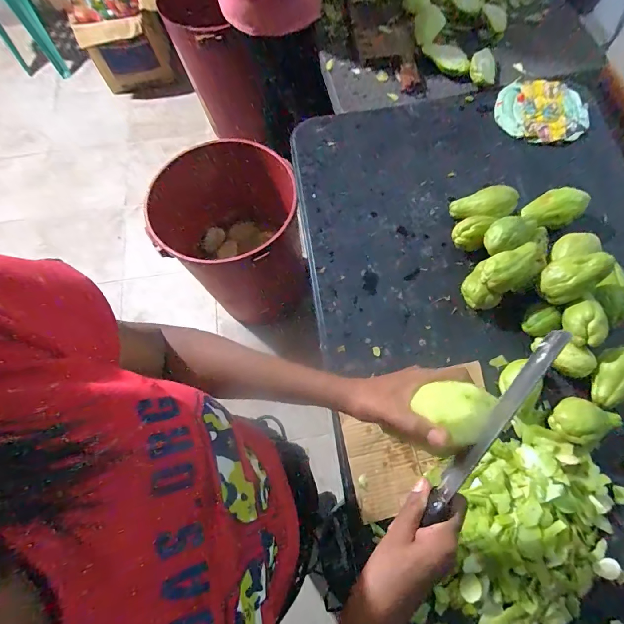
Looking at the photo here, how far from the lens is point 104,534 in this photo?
0.634ft

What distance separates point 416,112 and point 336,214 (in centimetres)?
38.5

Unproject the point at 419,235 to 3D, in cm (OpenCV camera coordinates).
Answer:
(24.0, -16.5, 78.1)

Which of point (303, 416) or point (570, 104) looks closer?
point (570, 104)

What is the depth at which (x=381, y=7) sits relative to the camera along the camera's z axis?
1148 mm

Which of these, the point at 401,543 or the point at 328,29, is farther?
the point at 328,29

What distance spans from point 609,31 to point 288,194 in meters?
1.66

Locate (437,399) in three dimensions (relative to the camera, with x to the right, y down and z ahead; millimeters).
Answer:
(120, 84, 321)

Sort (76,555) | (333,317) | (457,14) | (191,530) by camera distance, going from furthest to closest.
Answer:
(457,14) > (333,317) > (191,530) > (76,555)

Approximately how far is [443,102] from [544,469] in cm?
90.6

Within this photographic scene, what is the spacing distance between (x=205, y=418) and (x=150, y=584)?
10.0 cm

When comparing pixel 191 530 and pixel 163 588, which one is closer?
pixel 163 588

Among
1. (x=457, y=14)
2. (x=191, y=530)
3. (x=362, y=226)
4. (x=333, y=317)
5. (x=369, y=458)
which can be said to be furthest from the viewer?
(x=457, y=14)

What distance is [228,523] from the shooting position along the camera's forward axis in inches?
9.33

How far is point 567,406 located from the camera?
0.55m

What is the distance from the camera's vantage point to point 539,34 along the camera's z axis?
1066mm

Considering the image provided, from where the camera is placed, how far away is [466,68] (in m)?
0.96

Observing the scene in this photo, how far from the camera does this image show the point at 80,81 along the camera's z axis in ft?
7.49

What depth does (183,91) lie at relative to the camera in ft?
7.22

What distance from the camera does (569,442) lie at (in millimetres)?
544

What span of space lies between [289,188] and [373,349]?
0.87 meters

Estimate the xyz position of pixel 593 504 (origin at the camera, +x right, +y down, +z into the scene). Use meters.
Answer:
(0.461, 0.314, 0.509)

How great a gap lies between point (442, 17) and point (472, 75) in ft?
1.04
